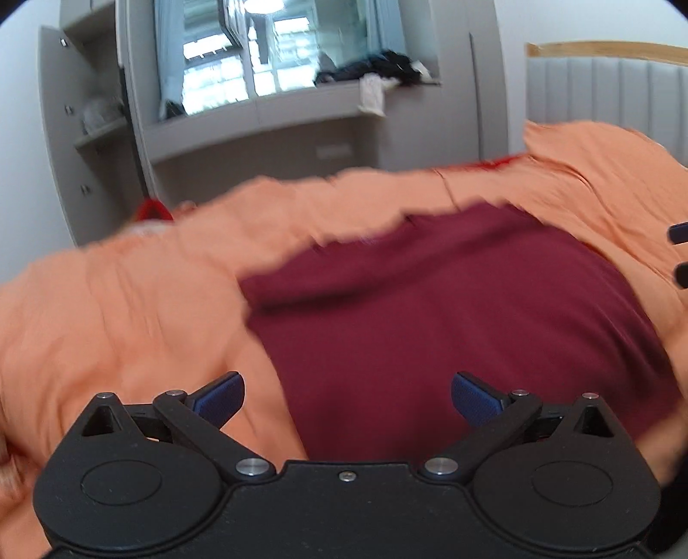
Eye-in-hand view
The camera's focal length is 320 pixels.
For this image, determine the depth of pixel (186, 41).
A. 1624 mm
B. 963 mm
A
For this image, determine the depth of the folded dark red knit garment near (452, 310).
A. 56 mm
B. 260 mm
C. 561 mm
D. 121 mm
B
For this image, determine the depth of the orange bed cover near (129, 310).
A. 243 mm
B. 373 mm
B
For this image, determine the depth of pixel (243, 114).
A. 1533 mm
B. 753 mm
A
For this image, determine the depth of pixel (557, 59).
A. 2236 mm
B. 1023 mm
B
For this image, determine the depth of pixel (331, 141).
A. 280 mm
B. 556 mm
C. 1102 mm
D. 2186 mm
D
